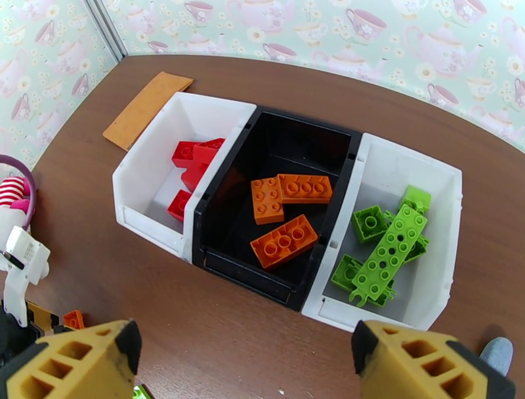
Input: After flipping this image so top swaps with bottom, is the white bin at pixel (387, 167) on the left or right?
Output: right
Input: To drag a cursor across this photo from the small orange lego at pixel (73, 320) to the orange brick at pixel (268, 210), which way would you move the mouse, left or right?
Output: right
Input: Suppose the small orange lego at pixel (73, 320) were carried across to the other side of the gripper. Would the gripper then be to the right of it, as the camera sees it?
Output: no
